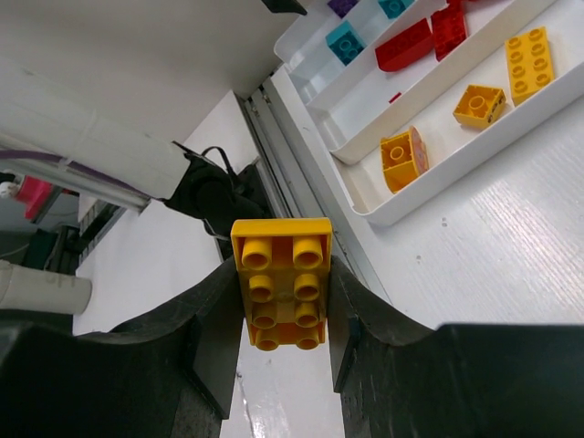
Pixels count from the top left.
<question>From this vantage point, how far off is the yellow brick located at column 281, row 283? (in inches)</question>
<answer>I'd say 5.0 in.</answer>
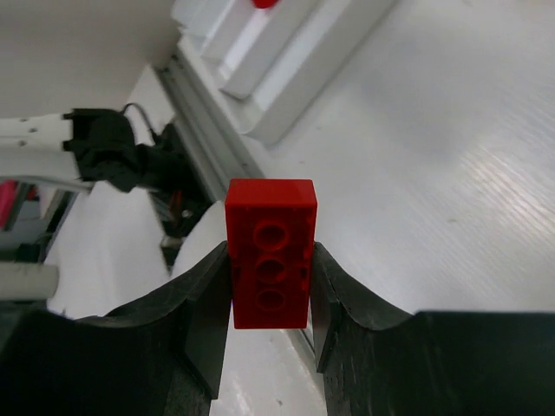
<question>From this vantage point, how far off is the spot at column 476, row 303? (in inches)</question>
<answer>I'd say 9.0 in.</answer>
